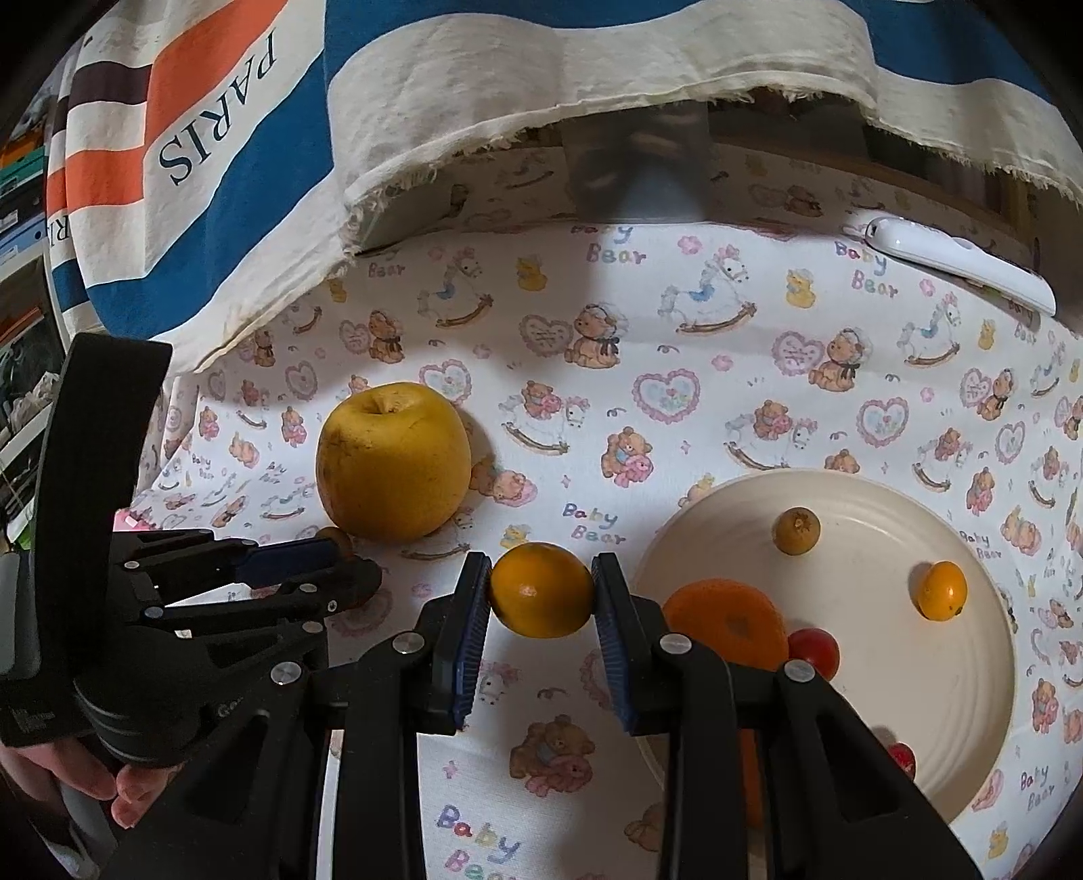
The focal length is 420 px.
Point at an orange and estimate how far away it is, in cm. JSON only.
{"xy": [539, 587], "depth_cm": 10.3}
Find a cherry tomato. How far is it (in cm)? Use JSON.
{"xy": [813, 646], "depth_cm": 11.4}
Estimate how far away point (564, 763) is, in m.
0.119
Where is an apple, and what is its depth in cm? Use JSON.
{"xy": [392, 453], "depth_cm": 18.5}
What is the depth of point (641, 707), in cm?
6.5
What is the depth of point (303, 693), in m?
0.058
